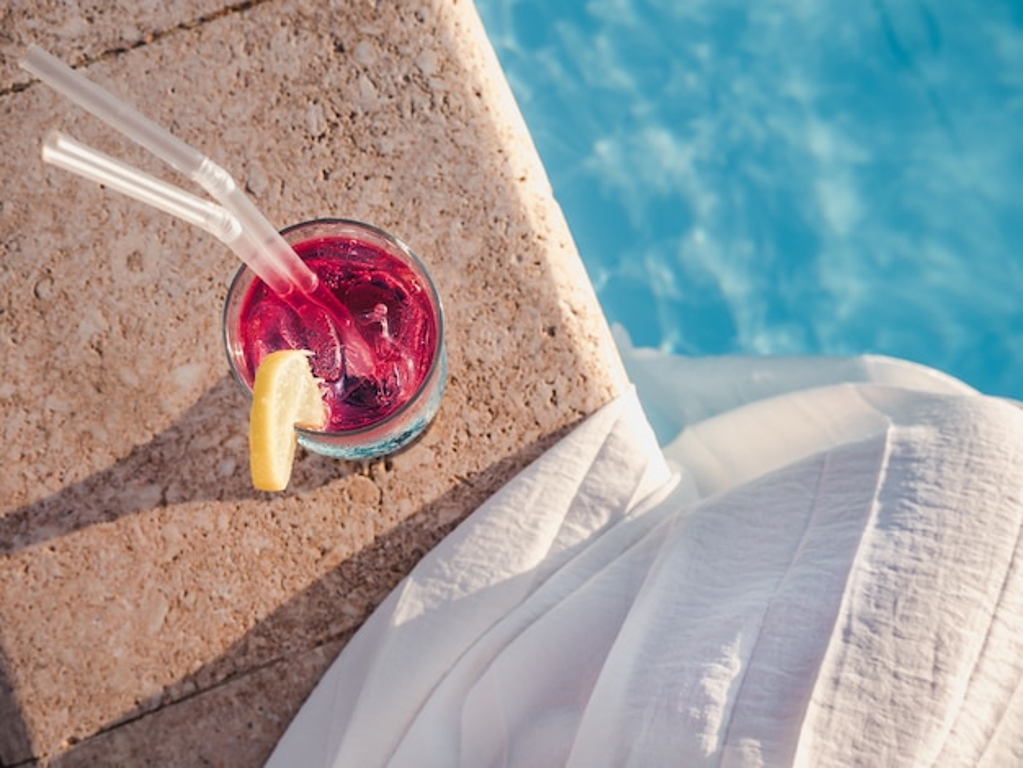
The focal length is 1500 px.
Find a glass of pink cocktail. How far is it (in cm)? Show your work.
Position in the image: (350, 335)
Edges: (283, 231), (415, 437)
Size in pixels = sqrt((415 - 283)^2 + (437 - 231)^2) = 245 px
Actual size ≈ 9.1 cm
Depth = focal length * actual size / size in pixels = 1500 * 9.1 / 245 = 55.7 cm
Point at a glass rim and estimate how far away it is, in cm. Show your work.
Position in the image: (433, 303)
Edges: (242, 265), (437, 373)
Size in pixels = sqrt((437 - 242)^2 + (373 - 265)^2) = 223 px
Actual size ≈ 8.2 cm
Depth = focal length * actual size / size in pixels = 1500 * 8.2 / 223 = 55.2 cm
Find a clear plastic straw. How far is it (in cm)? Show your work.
Position in the image: (188, 164)
Edges: (31, 46), (316, 285)
Size in pixels = sqrt((316 - 31)^2 + (285 - 46)^2) = 372 px
Actual size ≈ 12.1 cm
Depth = focal length * actual size / size in pixels = 1500 * 12.1 / 372 = 48.8 cm
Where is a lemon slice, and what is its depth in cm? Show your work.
Position in the image: (281, 415)
Edges: (265, 489), (294, 350)
Size in pixels = sqrt((294 - 265)^2 + (489 - 350)^2) = 142 px
Actual size ≈ 4.7 cm
Depth = focal length * actual size / size in pixels = 1500 * 4.7 / 142 = 49.6 cm
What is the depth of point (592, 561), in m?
0.64
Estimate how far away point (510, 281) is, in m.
0.67
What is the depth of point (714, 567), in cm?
61.6
